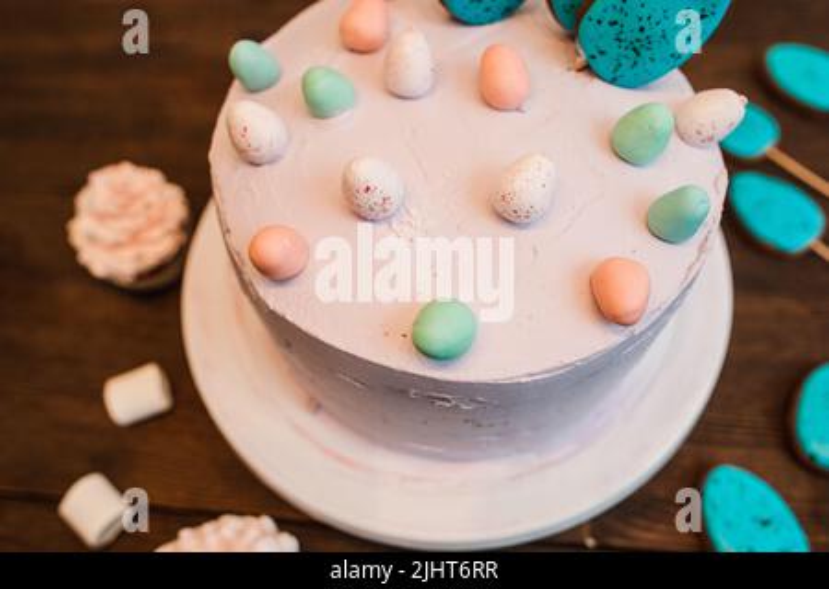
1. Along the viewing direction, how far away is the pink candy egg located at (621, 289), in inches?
23.4 in
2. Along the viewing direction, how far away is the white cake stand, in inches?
27.0 in
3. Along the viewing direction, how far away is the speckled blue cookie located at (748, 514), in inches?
27.5 in
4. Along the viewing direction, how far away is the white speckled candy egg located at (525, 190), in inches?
23.7 in
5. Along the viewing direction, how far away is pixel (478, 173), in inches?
24.9 in
